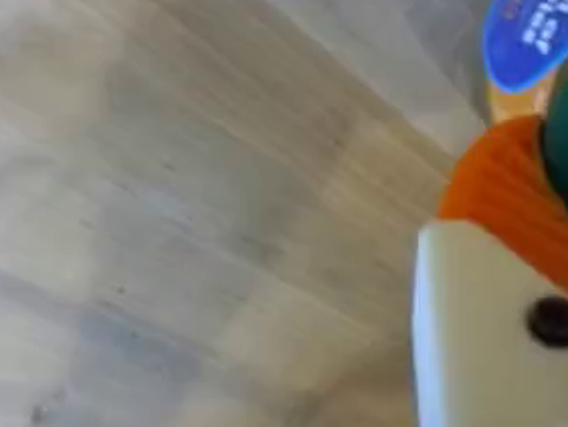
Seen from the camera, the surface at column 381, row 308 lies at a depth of 35 centimetres.
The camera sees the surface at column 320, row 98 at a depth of 29 centimetres.
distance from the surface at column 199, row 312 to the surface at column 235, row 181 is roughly 6 centimetres
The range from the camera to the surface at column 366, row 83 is 30 centimetres.
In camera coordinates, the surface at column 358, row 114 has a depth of 30 centimetres.
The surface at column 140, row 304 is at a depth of 32 centimetres.
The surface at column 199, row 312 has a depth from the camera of 33 centimetres.
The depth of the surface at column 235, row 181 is 30 centimetres.
